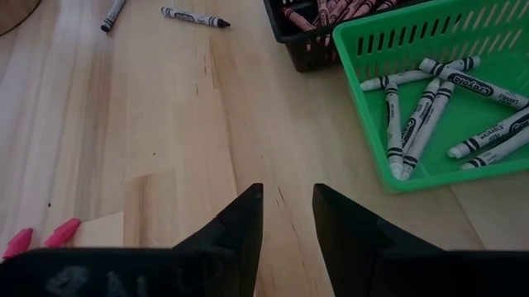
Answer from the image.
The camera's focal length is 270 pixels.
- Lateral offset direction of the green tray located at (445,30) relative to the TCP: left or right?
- Right
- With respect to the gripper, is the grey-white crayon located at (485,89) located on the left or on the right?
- Right
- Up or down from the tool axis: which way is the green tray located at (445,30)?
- Up
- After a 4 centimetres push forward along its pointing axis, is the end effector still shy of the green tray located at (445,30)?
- Yes
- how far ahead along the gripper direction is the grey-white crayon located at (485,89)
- 8.9 centimetres
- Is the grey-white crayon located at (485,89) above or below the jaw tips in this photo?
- Above
